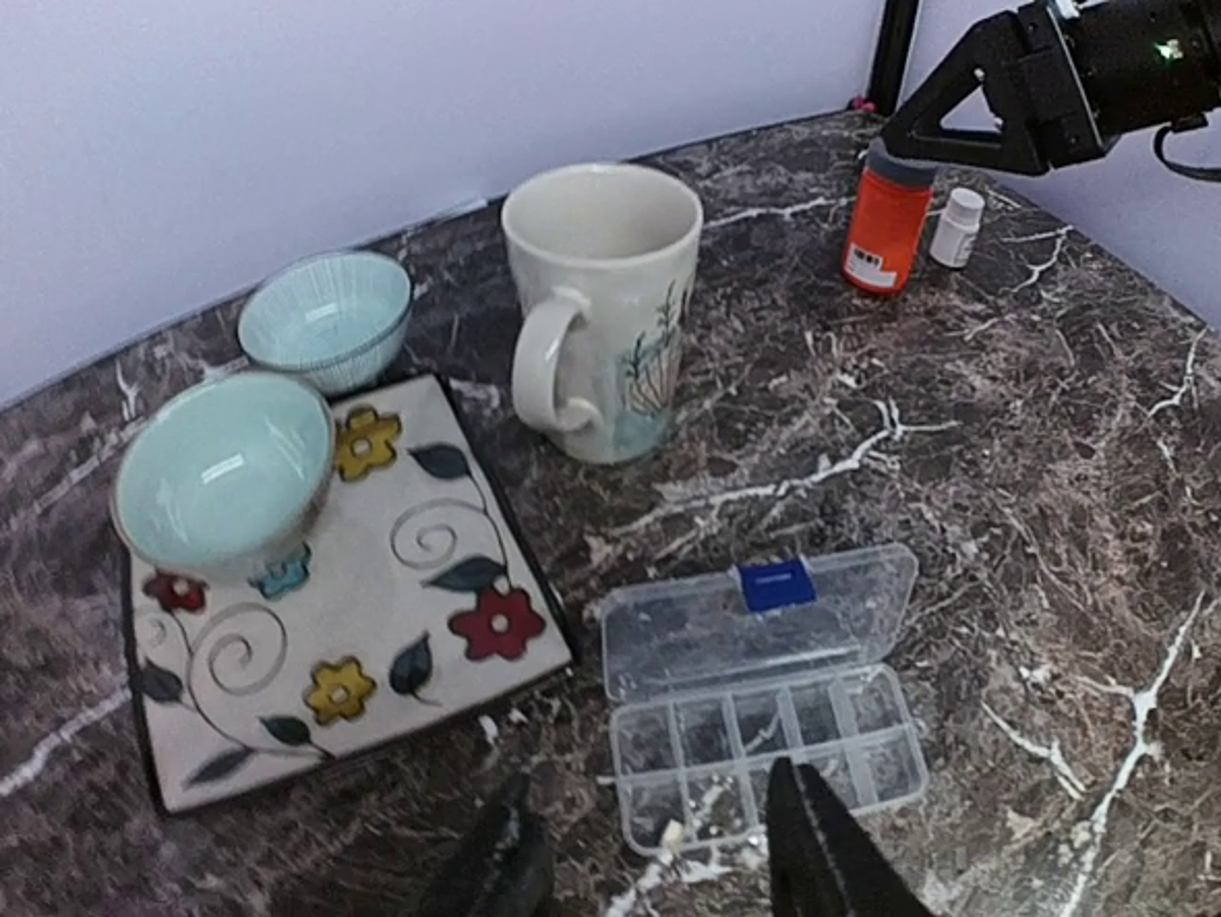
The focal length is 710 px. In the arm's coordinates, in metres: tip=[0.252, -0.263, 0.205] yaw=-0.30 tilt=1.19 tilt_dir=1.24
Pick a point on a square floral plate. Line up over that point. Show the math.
Square floral plate: pixel (410, 611)
Spot straight below the gripper: (626, 911)
Error right in the picture ≈ -0.102 m
Error up in the picture ≈ 0.129 m
Picture right, in the arm's axes = (cos(yaw), sin(yaw)) = (cos(-0.30), sin(-0.30)) = (0.955, -0.296)
Picture up, in the arm's axes = (-sin(yaw), cos(yaw)) = (0.296, 0.955)
Move = error right * picture right + error up * picture up = -0.102 * (0.955, -0.296) + 0.129 * (0.296, 0.955) = (-0.059, 0.153) m
Target = tip + move = (0.252, -0.263) + (-0.059, 0.153) = (0.193, -0.110) m
Distance to move = sqrt((-0.059)^2 + 0.153^2) = 0.164 m
Lined up before the move (within 0.02 m)? 0.164 >= 0.02, so no
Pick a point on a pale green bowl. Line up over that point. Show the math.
Pale green bowl: pixel (218, 493)
Spot straight below the gripper: (626, 911)
Error right in the picture ≈ -0.209 m
Error up in the picture ≈ 0.170 m
Picture right, in the arm's axes = (cos(yaw), sin(yaw)) = (cos(-0.30), sin(-0.30)) = (0.955, -0.296)
Picture up, in the arm's axes = (-sin(yaw), cos(yaw)) = (0.296, 0.955)
Move = error right * picture right + error up * picture up = -0.209 * (0.955, -0.296) + 0.170 * (0.296, 0.955) = (-0.149, 0.224) m
Target = tip + move = (0.252, -0.263) + (-0.149, 0.224) = (0.103, -0.039) m
Distance to move = sqrt((-0.149)^2 + 0.224^2) = 0.269 m
Lined up before the move (within 0.02 m)? 0.269 >= 0.02, so no
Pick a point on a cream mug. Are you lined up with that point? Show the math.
Cream mug: pixel (601, 234)
Spot straight below the gripper: (626, 911)
Error right in the picture ≈ -0.019 m
Error up in the picture ≈ 0.301 m
Picture right, in the arm's axes = (cos(yaw), sin(yaw)) = (cos(-0.30), sin(-0.30)) = (0.955, -0.296)
Picture up, in the arm's axes = (-sin(yaw), cos(yaw)) = (0.296, 0.955)
Move = error right * picture right + error up * picture up = -0.019 * (0.955, -0.296) + 0.301 * (0.296, 0.955) = (0.071, 0.293) m
Target = tip + move = (0.252, -0.263) + (0.071, 0.293) = (0.323, 0.030) m
Distance to move = sqrt(0.071^2 + 0.293^2) = 0.301 m
Lined up (within 0.02 m)? 0.301 >= 0.02, so no
